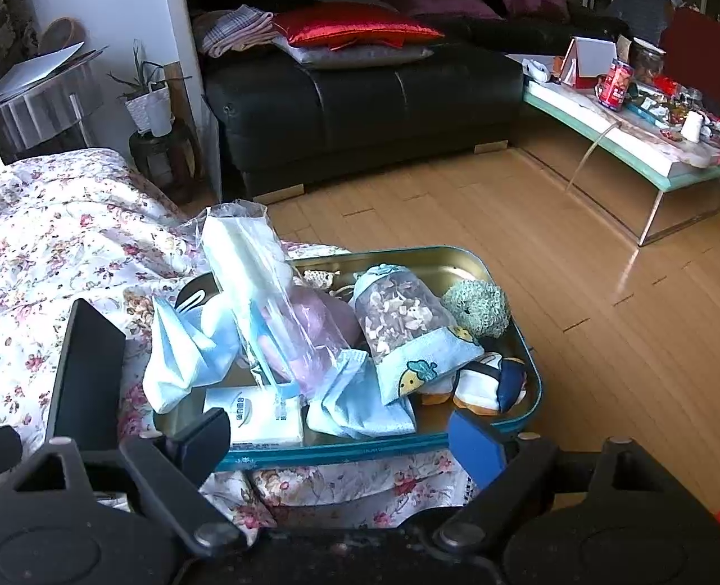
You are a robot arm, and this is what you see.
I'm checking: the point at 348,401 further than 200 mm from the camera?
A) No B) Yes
B

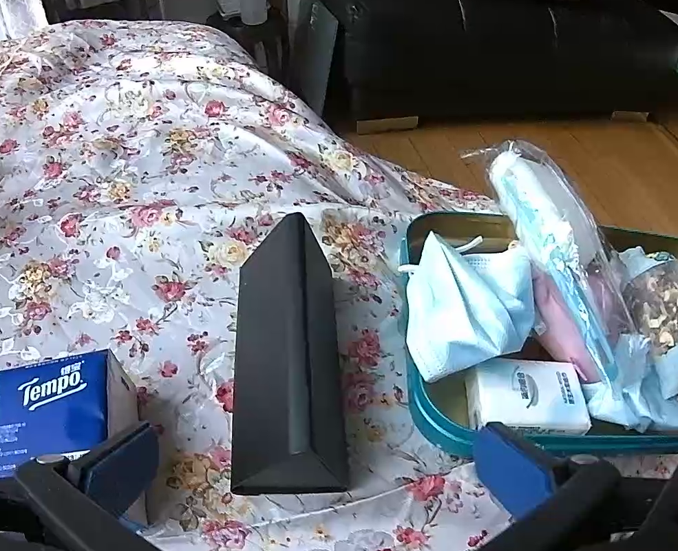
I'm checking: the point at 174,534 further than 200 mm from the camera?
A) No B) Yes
B

